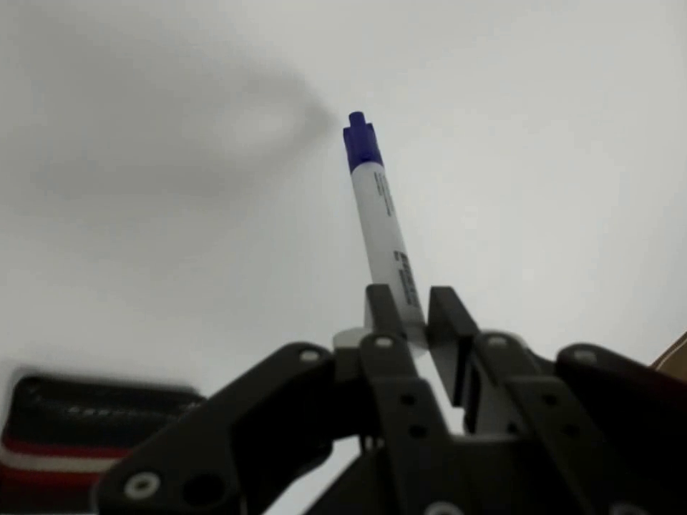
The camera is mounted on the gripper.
the camera and pixel x=144, y=240 less than 0.6 m apart? Write 1 for yes and 0 for no. -> 1
How far from the camera would you say pixel x=491, y=395 is (m)? Tell me briefly. -> It's roughly 0.113 m from the lens.
What distance is pixel x=609, y=280 from the camera at (m)? Tell me briefly. -> 0.432 m or so.
Quick one: depth of pixel x=576, y=89 (m)? Tell me briefly. -> Roughly 0.331 m from the viewpoint.
